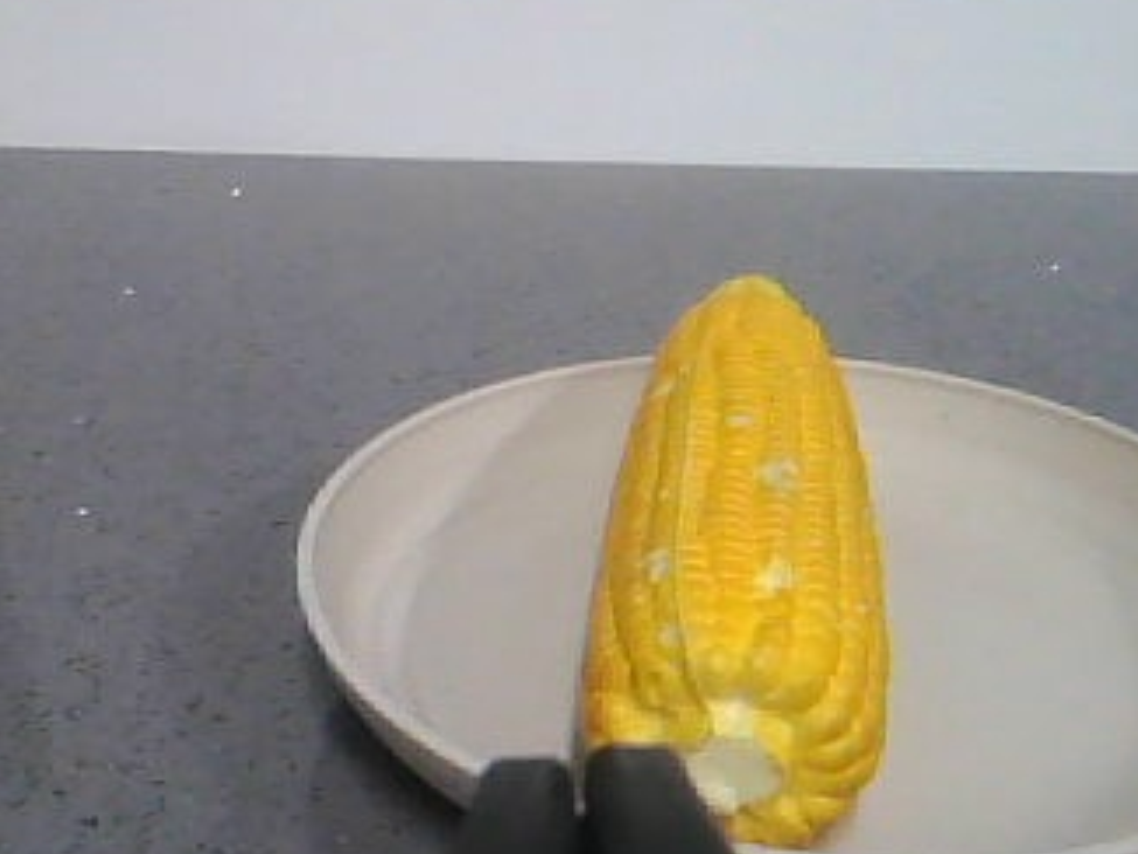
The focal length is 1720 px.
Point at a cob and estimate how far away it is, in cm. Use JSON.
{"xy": [740, 656], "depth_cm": 26.8}
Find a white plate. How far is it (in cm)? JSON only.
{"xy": [1122, 645], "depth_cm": 33.9}
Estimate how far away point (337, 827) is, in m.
0.29
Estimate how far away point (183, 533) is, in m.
0.39
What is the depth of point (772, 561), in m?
0.28
